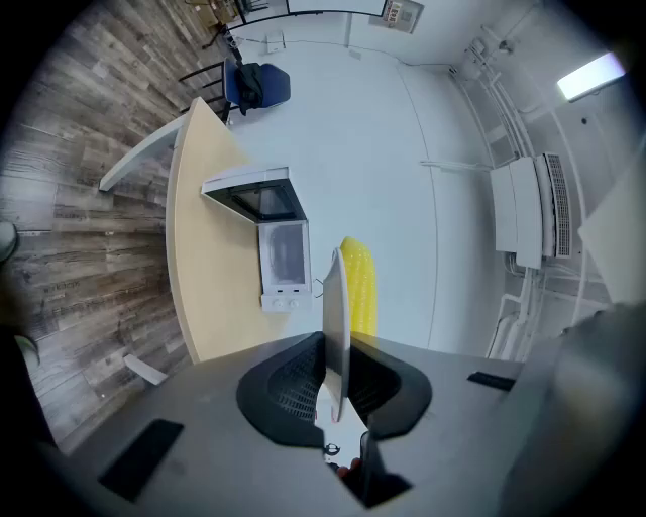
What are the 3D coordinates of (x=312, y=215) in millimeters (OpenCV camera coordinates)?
(-102, -319, 1143)

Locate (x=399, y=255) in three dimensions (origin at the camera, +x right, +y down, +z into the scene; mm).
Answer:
(610, -9, 1192)

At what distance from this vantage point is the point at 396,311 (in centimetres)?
124.1

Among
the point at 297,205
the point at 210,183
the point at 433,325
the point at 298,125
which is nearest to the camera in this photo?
the point at 210,183

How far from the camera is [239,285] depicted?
1.550ft

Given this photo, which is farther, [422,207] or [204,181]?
[422,207]

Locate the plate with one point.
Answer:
(333,323)

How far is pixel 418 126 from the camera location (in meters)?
1.07

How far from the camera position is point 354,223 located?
1157 mm

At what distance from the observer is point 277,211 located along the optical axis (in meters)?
0.51

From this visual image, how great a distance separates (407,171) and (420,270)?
34.35 inches

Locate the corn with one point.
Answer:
(358,287)

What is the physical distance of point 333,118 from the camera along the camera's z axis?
106.0 cm

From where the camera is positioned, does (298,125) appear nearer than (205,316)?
No

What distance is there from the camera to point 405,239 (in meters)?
1.18

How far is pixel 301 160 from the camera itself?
1097 millimetres

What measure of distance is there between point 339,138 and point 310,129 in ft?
0.86

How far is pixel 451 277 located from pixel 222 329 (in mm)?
1746

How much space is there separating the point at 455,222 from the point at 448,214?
117mm
